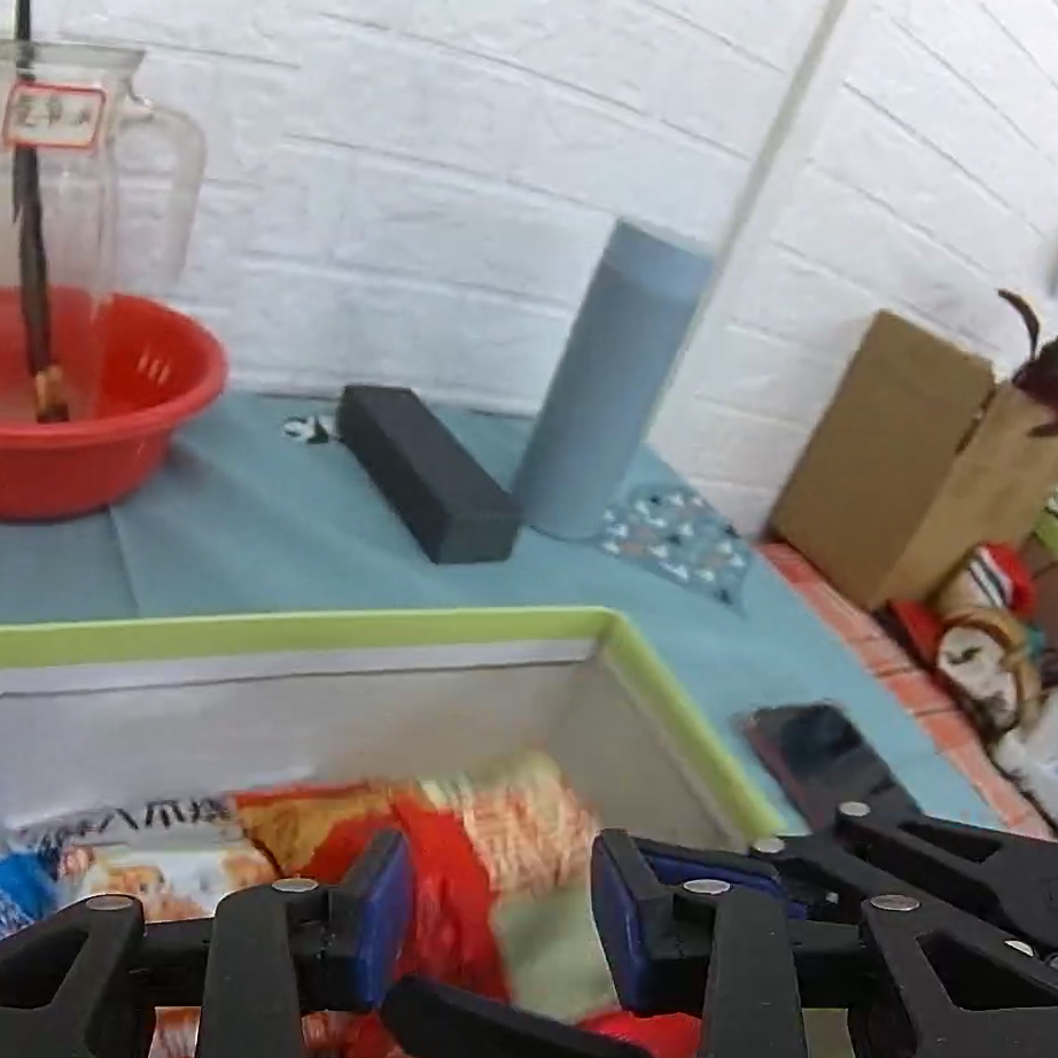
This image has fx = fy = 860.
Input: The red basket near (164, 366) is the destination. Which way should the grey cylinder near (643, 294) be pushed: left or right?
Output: left
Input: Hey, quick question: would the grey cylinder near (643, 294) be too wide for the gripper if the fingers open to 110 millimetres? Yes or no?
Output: no
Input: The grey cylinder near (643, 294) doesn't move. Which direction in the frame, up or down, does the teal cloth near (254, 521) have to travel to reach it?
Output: up
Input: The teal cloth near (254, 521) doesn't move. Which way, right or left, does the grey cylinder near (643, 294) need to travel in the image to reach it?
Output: left
